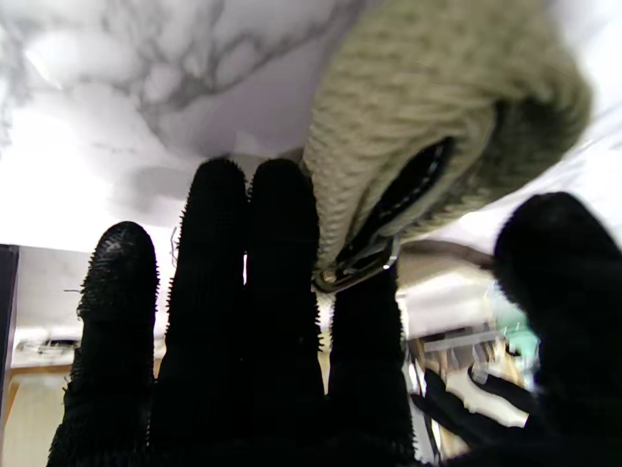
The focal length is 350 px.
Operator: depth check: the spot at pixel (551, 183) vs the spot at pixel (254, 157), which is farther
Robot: spot at pixel (551, 183)
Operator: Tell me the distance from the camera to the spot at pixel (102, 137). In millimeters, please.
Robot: 89
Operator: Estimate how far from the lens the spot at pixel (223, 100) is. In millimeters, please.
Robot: 88
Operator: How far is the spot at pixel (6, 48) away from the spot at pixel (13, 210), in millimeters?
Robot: 68
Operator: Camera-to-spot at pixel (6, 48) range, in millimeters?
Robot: 62
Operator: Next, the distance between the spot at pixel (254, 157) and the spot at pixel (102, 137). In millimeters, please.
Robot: 45
